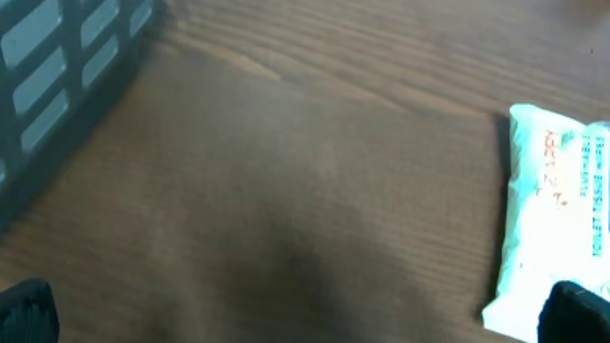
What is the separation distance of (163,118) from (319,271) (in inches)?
4.38

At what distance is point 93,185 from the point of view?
0.232 meters

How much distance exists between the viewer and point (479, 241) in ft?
0.827

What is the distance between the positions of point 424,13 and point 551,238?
7.53 inches

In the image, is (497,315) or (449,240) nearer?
(497,315)

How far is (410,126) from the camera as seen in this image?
11.35 inches

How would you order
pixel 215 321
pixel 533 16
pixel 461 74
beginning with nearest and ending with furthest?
pixel 215 321 < pixel 461 74 < pixel 533 16

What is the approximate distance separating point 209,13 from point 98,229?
0.159m

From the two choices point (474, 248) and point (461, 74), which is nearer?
point (474, 248)

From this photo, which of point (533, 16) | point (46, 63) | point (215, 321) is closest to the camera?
point (46, 63)

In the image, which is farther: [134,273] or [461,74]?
[461,74]

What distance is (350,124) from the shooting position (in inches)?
11.04

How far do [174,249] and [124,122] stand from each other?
7.5cm

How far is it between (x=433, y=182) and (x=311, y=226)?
0.239 ft

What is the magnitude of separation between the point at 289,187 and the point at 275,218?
19 mm

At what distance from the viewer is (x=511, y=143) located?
0.269 metres

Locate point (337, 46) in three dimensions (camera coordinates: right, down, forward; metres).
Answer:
(0.021, -0.079, 0.316)

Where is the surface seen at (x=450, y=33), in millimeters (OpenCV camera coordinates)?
(100, -95, 346)

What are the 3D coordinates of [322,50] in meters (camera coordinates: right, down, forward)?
(0.011, -0.075, 0.312)

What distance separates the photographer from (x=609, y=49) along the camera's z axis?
368mm

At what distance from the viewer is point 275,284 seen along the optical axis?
0.725 ft

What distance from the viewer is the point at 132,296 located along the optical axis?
8.16 inches

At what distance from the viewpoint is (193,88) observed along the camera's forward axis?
0.275m
